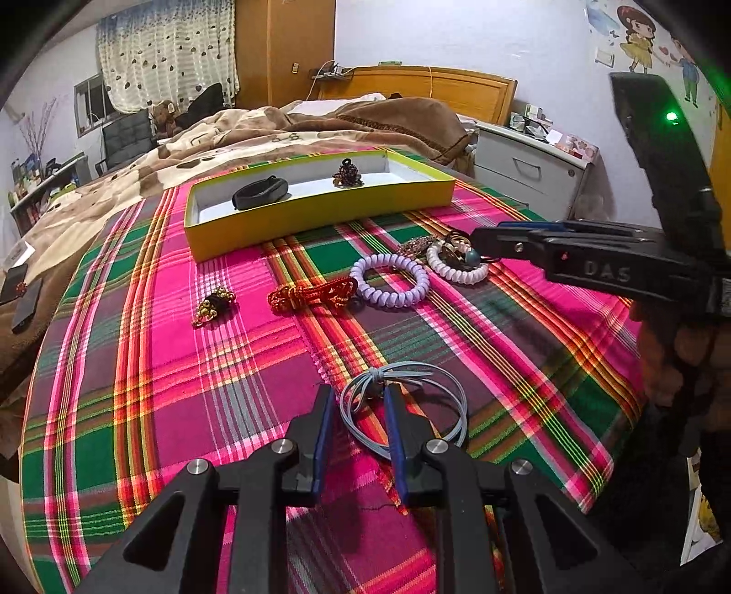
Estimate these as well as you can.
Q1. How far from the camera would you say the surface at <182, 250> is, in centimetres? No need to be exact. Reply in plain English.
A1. Measured from the camera, the surface at <182, 250> is 22 cm away.

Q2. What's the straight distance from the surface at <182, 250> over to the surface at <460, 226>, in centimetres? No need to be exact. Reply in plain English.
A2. The distance separating the surface at <182, 250> and the surface at <460, 226> is roughly 28 cm.

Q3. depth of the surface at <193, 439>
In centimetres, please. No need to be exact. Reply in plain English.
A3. Seen from the camera, the surface at <193, 439> lies at a depth of 11 cm.

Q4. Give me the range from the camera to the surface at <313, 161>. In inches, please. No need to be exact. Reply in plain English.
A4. Looking through the camera, the surface at <313, 161> is about 13 in away.

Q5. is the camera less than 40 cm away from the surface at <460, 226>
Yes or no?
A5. yes

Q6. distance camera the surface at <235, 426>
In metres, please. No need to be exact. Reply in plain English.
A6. The camera sees the surface at <235, 426> at a depth of 0.12 m.

